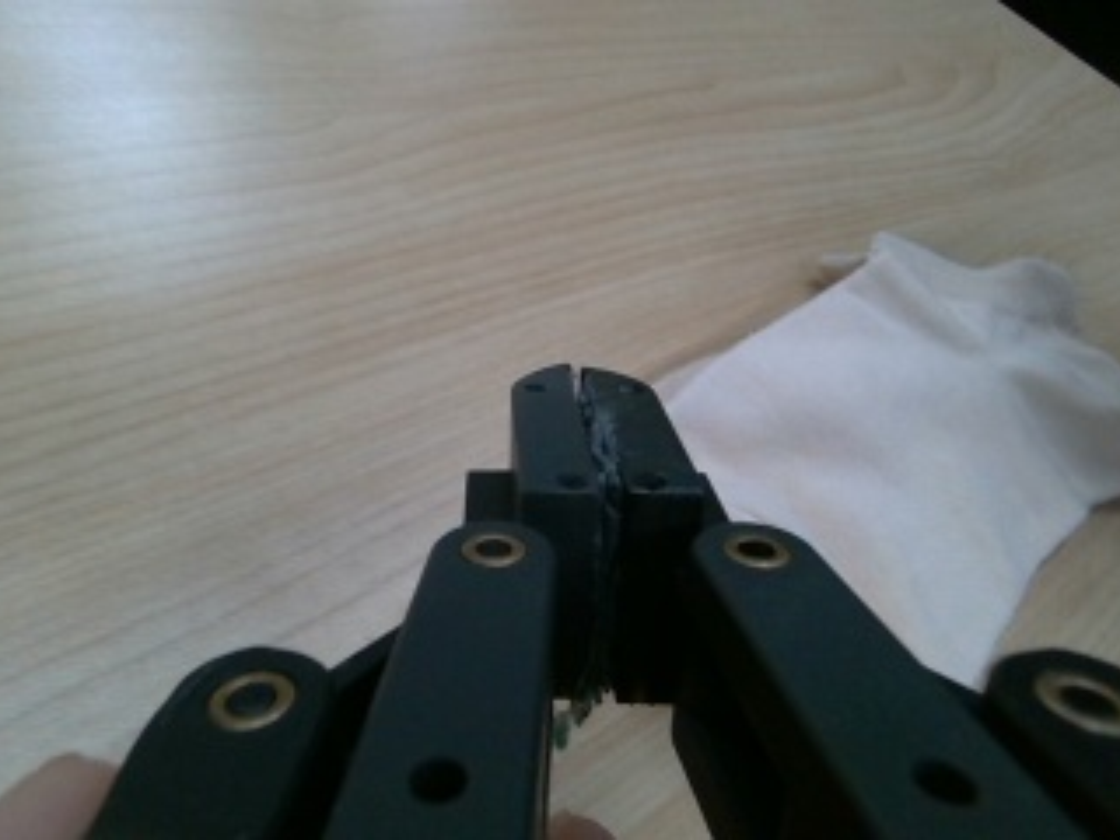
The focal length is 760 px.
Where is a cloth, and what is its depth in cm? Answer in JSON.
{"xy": [915, 428], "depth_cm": 18.9}
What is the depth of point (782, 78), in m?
0.311
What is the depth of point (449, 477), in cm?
14.9
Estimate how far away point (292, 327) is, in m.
0.160
